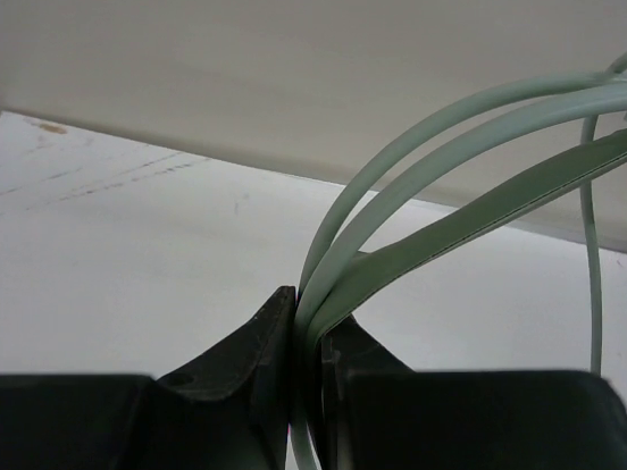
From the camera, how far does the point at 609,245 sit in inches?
30.93

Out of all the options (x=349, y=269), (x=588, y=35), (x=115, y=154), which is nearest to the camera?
(x=349, y=269)

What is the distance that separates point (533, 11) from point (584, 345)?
52.5cm

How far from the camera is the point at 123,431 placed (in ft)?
0.107

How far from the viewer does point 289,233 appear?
0.602m

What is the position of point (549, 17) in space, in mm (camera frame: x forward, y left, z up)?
(402, -217, 201)

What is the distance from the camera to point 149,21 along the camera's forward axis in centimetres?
43.0

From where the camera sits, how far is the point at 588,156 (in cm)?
10.5

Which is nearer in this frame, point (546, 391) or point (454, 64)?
point (546, 391)

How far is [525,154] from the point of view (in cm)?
59.4

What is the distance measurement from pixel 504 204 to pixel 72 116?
58.7cm

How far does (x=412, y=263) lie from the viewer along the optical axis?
108 mm

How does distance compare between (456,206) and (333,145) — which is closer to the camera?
(333,145)

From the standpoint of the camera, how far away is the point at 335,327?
4.12 inches

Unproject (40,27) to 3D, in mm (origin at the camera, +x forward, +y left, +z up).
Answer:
(445, 264, 200)

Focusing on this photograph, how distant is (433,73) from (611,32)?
0.552ft

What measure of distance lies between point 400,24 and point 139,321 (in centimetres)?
41.5

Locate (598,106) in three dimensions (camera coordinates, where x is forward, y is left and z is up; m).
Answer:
(0.101, -0.066, 0.030)

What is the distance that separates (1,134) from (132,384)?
0.630m

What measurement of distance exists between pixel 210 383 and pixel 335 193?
0.586 metres

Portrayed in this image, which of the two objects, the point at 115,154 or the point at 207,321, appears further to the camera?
the point at 115,154

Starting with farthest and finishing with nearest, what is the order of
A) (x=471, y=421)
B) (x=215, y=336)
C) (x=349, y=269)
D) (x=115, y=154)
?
(x=115, y=154), (x=215, y=336), (x=349, y=269), (x=471, y=421)

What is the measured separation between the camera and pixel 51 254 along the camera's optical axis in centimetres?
50.4
